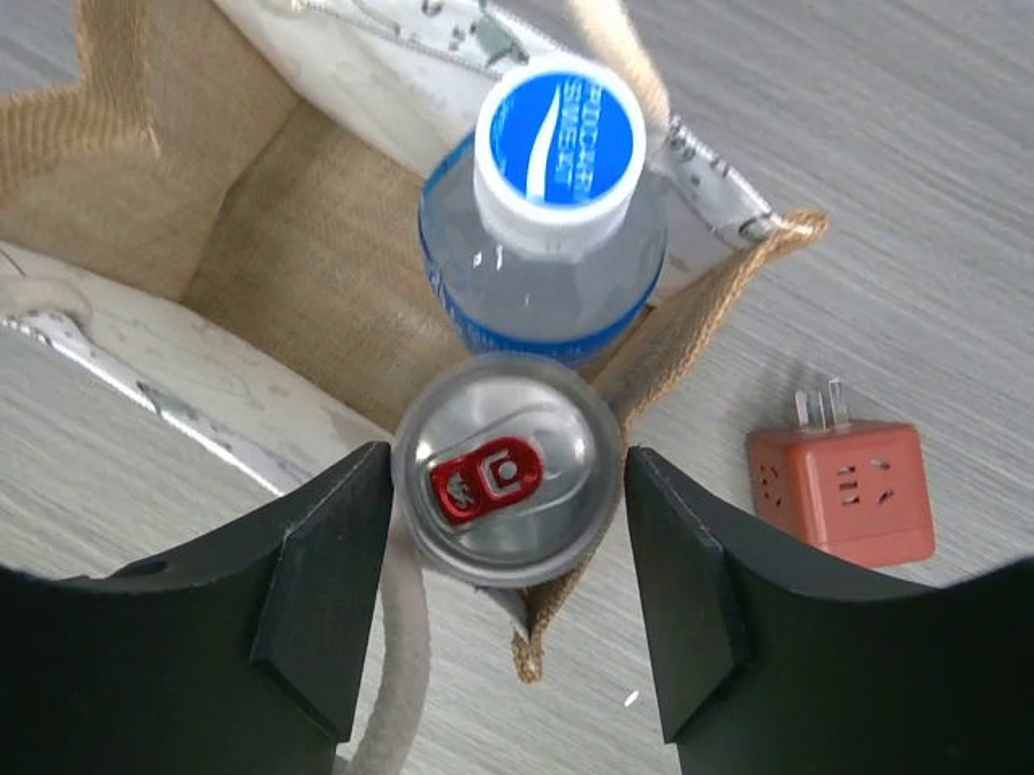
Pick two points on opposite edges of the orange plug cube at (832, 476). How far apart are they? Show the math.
True span ≈ 7.1 cm
Endpoints: (752, 488), (923, 463)
Span in pixels = √((923 - 752)² + (488 - 463)²) = 173 px
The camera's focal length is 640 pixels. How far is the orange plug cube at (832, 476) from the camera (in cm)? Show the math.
Depth = focal length · true span / span in pixels = 640 · 7.1 / 173 = 26.3 cm
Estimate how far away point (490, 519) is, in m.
0.137
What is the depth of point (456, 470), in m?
0.137
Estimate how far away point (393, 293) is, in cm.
30.7
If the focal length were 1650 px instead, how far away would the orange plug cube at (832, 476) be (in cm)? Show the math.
Depth = focal length · true span / span in pixels = 1650 · 7.1 / 173 = 67.7 cm
